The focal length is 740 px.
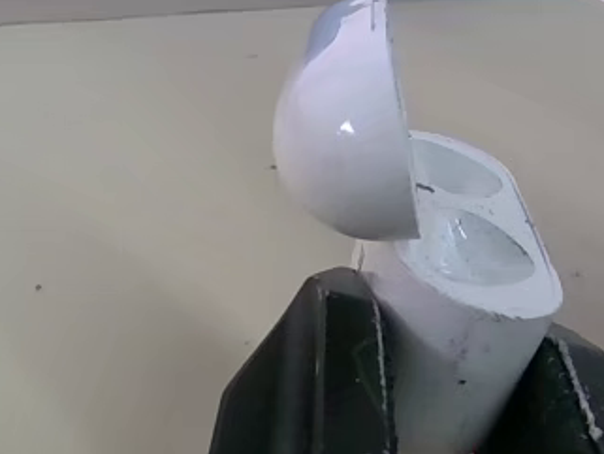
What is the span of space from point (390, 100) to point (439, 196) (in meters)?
0.03

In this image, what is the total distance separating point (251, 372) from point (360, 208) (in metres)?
0.02

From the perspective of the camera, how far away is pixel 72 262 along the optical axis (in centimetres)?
19.6

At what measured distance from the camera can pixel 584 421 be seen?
66mm

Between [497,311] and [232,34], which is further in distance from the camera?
[232,34]

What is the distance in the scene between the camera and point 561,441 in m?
0.07

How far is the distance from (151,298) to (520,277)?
0.13 m

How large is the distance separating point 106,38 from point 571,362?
28.5cm

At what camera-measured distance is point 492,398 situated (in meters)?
0.07

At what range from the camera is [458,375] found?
7.2 centimetres

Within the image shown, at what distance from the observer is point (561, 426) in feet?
0.22

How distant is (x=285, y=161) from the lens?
0.228 feet

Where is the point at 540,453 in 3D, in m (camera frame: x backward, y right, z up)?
(-0.069, 0.023, -0.022)

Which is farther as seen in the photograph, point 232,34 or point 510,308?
point 232,34

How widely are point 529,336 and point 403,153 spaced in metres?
0.02

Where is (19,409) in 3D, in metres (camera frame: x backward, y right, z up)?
(-0.154, -0.058, -0.037)

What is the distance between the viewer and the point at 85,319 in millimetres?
179

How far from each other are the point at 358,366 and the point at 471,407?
0.050 ft

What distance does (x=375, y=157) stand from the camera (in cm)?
6.4

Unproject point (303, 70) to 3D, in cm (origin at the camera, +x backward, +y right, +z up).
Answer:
(-7.3, 0.0, 1.5)
